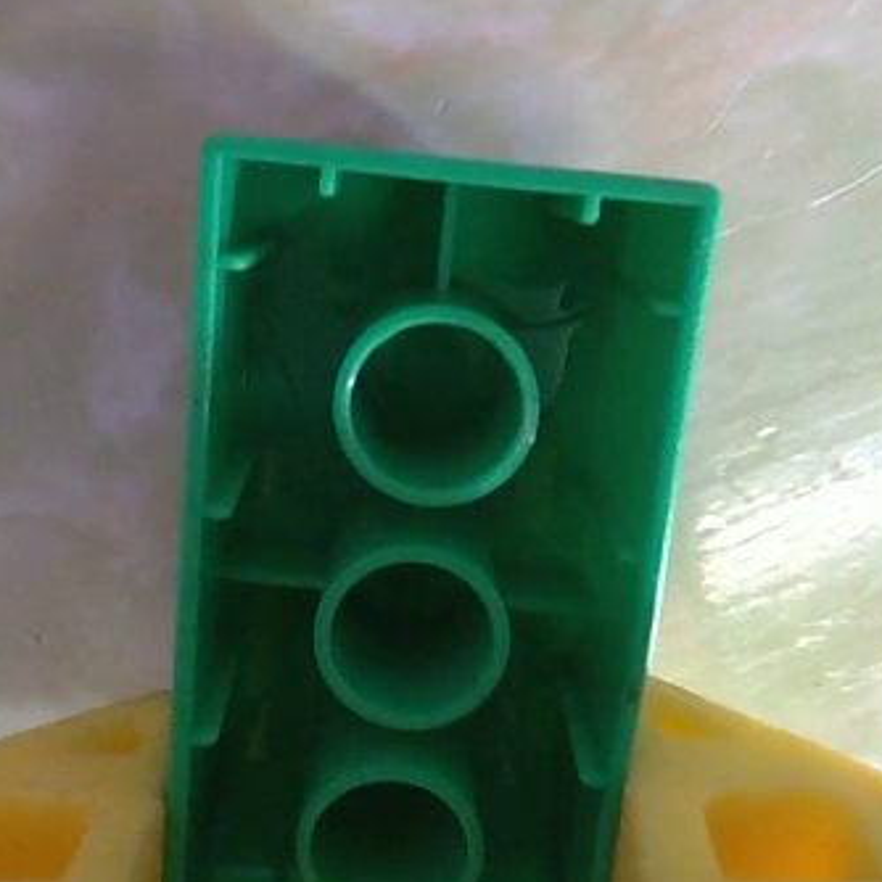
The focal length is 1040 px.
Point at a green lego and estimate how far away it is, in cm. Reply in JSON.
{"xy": [423, 452], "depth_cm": 7.6}
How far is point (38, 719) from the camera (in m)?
0.099
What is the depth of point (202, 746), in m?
0.069
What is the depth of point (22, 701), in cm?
9.9
